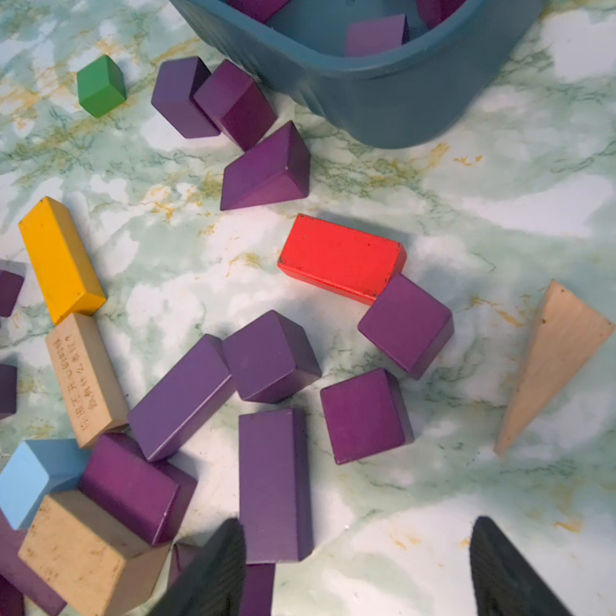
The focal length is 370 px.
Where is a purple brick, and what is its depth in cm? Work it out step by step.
Pixel: (194, 387)
Opposite edges: (161, 378), (206, 421)
Apparent size = √((206 - 161)² + (421 - 378)²) = 62 px
Physical size ≈ 3.2 cm
Depth = focal length × physical size / apparent size = 370 × 3.2 / 62 = 19.1 cm
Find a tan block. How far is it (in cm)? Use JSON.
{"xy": [83, 552], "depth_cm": 16.7}
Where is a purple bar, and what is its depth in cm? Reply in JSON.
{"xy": [272, 436], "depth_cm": 17.1}
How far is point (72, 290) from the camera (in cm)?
22.6
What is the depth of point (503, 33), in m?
0.167
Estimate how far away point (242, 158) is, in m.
0.222
